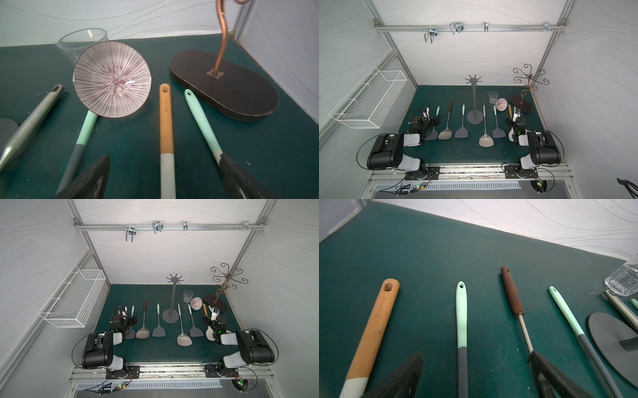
**what's the forward distance to the wooden-and-white handle seen at (166, 121) from the fingertips along the gripper's pointing direction
Roughly is fine.**
0.08 m

